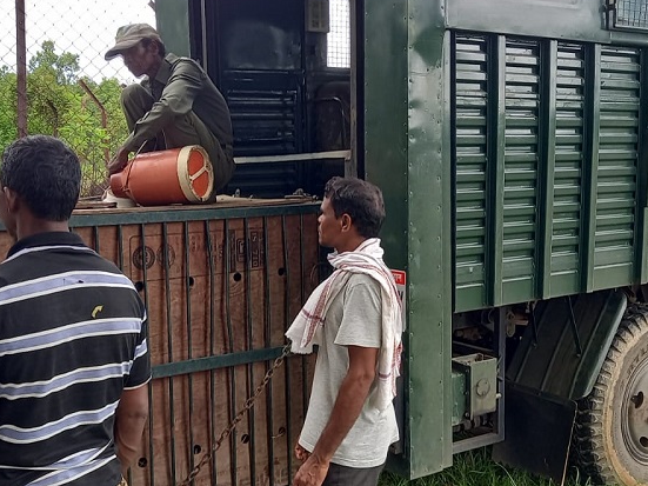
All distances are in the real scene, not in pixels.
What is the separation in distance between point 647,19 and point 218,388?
2.66 m

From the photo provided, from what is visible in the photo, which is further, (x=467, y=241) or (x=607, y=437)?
(x=607, y=437)

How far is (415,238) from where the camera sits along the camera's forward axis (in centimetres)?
322

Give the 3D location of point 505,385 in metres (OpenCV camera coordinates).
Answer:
(0.93, 0.73, 4.21)

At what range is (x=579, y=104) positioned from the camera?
378cm

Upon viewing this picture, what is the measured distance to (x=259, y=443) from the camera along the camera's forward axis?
347 cm

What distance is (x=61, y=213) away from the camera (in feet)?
6.45

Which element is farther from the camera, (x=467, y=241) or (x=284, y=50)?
(x=284, y=50)

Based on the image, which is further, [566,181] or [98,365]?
[566,181]

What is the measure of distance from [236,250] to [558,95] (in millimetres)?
1603

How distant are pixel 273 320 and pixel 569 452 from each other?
1.76 m

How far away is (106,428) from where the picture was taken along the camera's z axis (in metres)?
2.02

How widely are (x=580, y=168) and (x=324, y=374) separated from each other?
5.87 ft

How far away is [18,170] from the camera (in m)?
1.93

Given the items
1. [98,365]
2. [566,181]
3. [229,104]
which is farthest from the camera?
[229,104]

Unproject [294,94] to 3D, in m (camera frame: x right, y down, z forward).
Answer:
(-0.18, -0.89, 4.97)

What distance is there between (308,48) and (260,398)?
2422mm

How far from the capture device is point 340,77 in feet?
16.6

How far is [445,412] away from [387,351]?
0.99 meters

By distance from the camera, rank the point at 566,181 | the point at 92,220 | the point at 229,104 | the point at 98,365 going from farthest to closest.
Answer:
the point at 229,104 → the point at 566,181 → the point at 92,220 → the point at 98,365

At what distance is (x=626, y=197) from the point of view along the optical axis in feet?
13.0

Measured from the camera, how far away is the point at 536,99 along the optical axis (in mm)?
3626

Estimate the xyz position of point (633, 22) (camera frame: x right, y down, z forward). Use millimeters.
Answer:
(1461, -1038, 3879)
